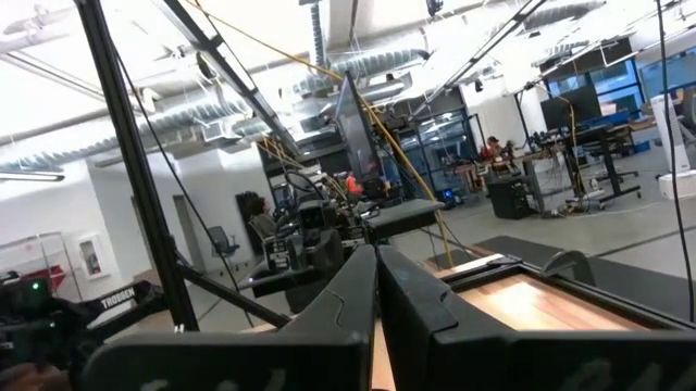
Of point (514, 265) and point (592, 164), the camera is closer to point (514, 265).
Seen from the camera, point (414, 243) lies at a depth of 4.70 m.
From the lens, point (619, 24) is about 4.94 m away.
From the look of it, point (400, 25) is 4.38 m from the camera.
From the look of it, point (92, 289) is 4.62 m from the camera.
